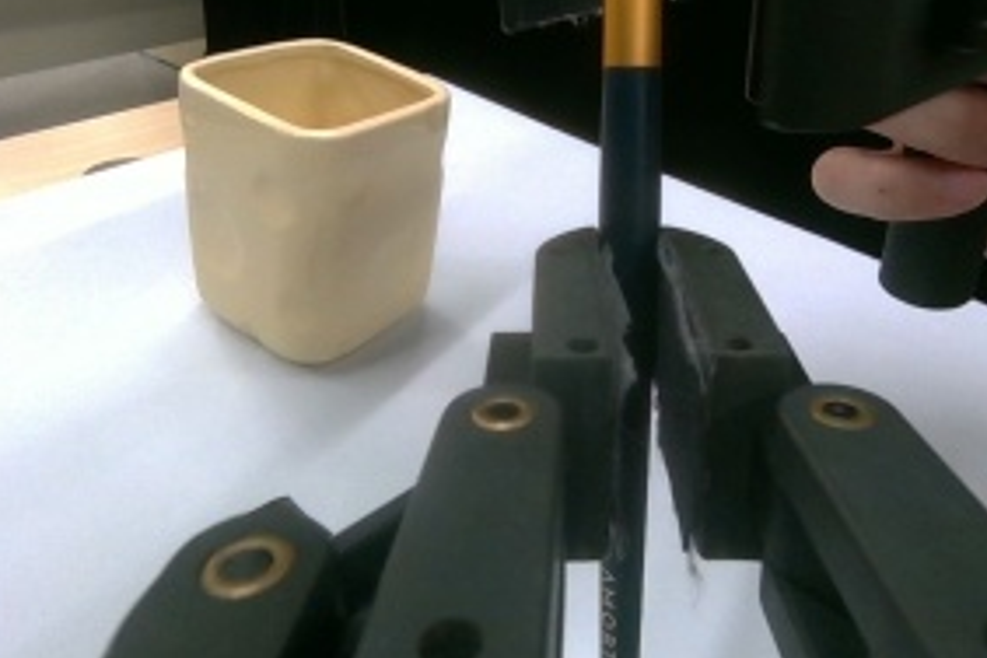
In reality, the cup is 0.10 m wide.
The distance between the lens and the cup is 0.28 m.
Measured along its longest side, the cup is about 0.14 m.
